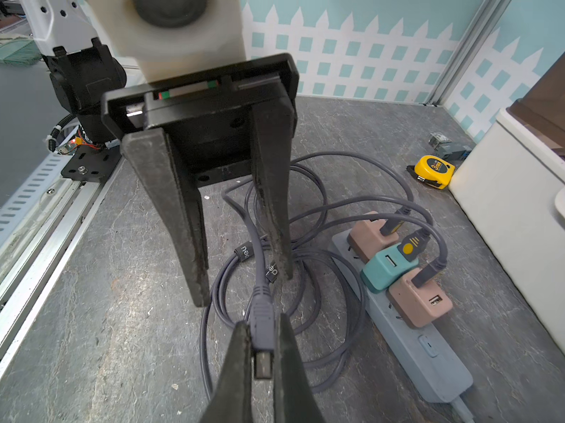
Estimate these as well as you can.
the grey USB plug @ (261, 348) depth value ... 8.4 cm.
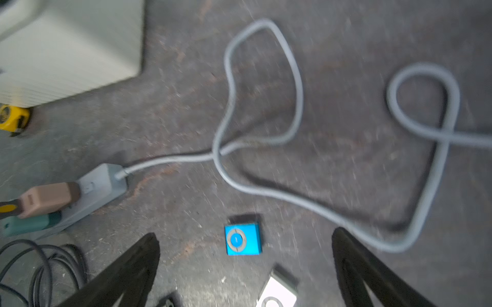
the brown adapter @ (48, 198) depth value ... 21.5 cm.
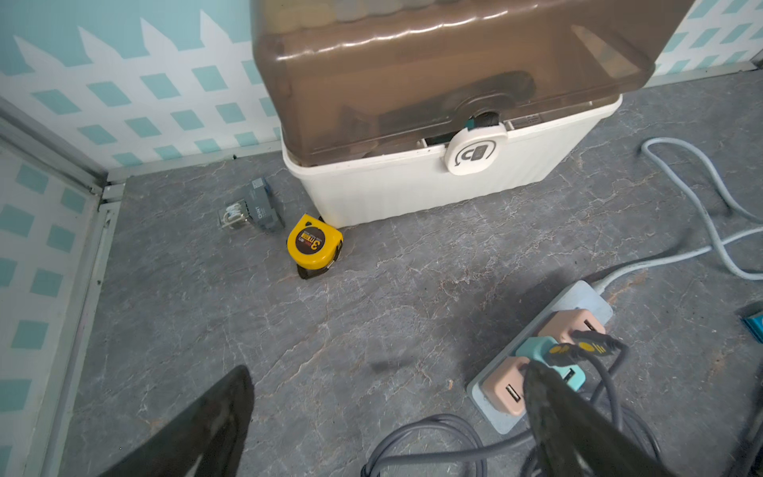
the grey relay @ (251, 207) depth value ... 34.0 cm.
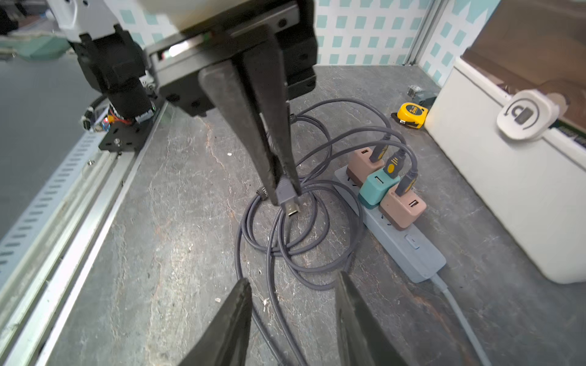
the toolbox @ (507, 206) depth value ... 29.3 cm.
